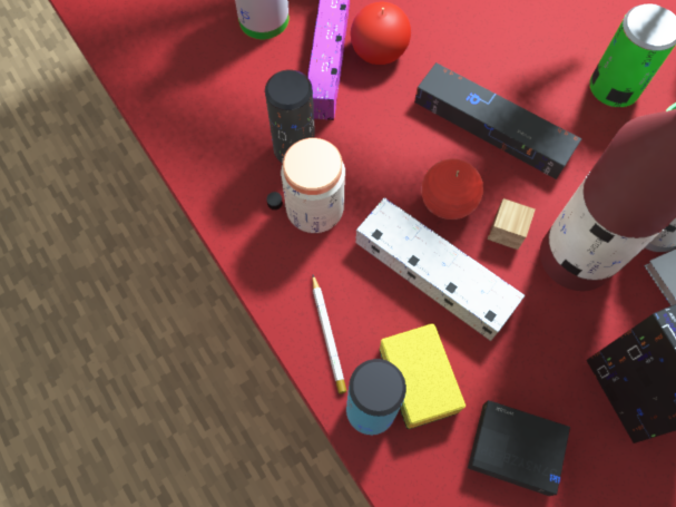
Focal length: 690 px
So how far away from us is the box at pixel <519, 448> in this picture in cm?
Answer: ~72.1 cm
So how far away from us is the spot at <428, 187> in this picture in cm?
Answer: ~80.9 cm
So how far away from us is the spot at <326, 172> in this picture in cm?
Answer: ~74.4 cm
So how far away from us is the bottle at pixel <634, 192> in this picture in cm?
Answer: ~60.8 cm
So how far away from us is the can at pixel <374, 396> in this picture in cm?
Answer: ~63.4 cm
